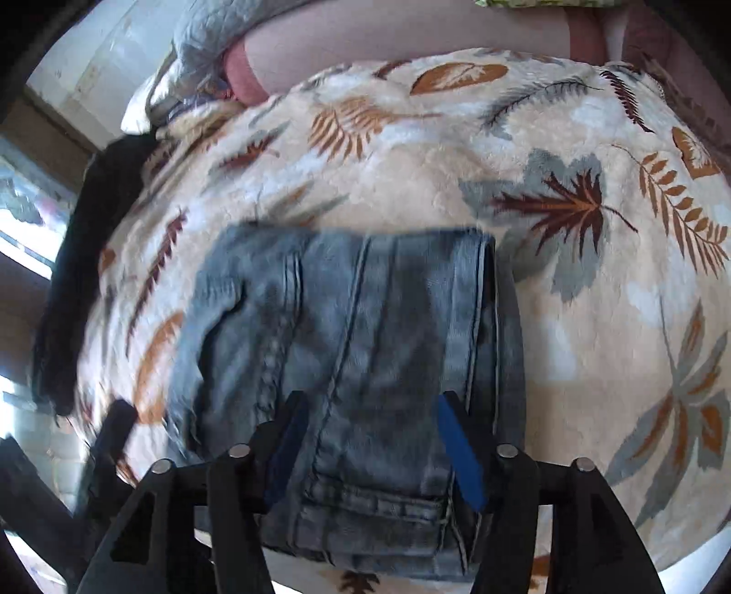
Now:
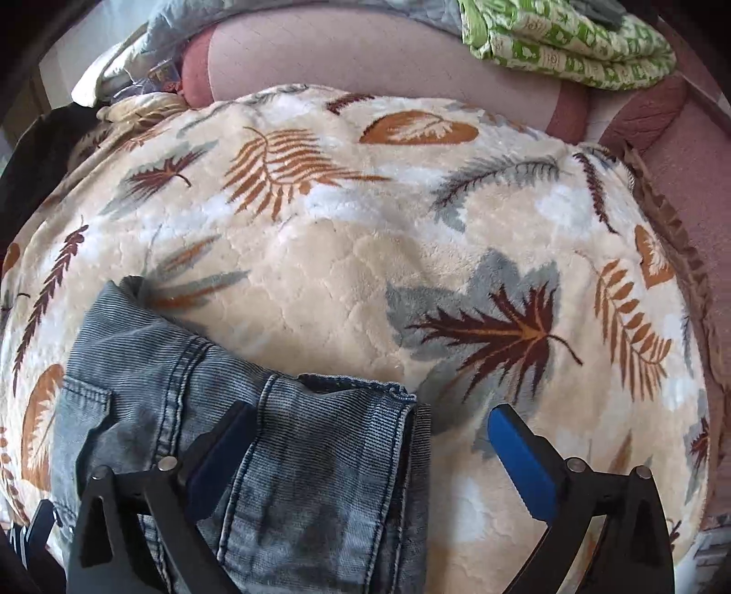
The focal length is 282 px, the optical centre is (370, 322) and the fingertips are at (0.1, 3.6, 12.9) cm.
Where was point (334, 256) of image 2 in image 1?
[413, 167]
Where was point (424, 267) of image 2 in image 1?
[484, 166]
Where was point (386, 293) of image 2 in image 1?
[458, 185]
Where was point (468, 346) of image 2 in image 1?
[532, 216]
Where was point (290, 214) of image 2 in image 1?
[372, 150]
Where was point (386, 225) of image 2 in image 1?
[448, 141]
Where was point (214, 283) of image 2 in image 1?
[321, 209]
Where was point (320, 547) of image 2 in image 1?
[424, 374]
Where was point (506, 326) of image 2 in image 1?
[561, 201]
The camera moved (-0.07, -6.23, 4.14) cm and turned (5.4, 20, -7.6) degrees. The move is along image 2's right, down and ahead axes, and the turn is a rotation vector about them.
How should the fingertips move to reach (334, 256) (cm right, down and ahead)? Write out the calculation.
Match in image 1: (413, 167)
Lens distortion: too large to triangulate
Depth by eye ~ 16.6 cm
Right of the camera = (x - centre x) * depth / focal length = (334 - 370) * 16.6 / 282 = -2.1 cm
Down from the camera = (y - centre y) * depth / focal length = (256 - 322) * 16.6 / 282 = -3.9 cm
From the fingertips = (right, down, depth) - fingertips = (-2.1, -3.9, 16.6) - (0.1, 3.6, 12.9) = (-2.2, -7.5, 3.7) cm
Is that point where the fingertips would close? no
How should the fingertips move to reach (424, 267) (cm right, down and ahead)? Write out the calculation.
Match in image 1: (484, 166)
Lens distortion: too large to triangulate
Depth by eye ~ 18.1 cm
Right of the camera = (x - centre x) * depth / focal length = (424 - 370) * 18.1 / 282 = 3.5 cm
Down from the camera = (y - centre y) * depth / focal length = (267 - 322) * 18.1 / 282 = -3.5 cm
From the fingertips = (right, down, depth) - fingertips = (3.5, -3.5, 18.1) - (0.1, 3.6, 12.9) = (3.4, -7.1, 5.2) cm
Is that point where the fingertips would close? no
